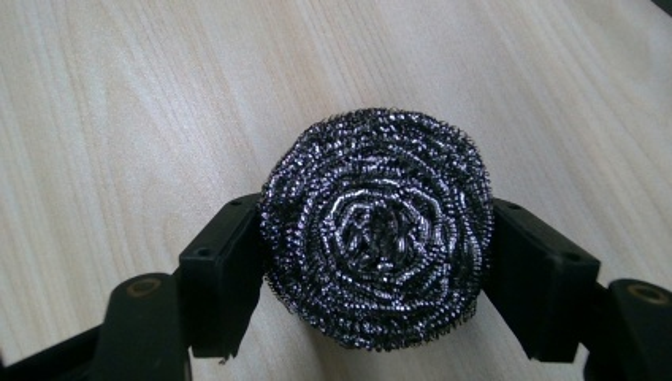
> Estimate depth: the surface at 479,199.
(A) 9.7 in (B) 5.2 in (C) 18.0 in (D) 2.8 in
D
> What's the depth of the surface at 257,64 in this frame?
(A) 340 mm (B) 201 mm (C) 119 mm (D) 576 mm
C
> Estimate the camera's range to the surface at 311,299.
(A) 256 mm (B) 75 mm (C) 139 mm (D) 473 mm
B
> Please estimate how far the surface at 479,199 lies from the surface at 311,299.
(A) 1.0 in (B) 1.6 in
B
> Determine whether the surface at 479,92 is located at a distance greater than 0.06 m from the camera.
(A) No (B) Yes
B
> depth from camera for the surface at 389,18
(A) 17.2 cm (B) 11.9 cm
B
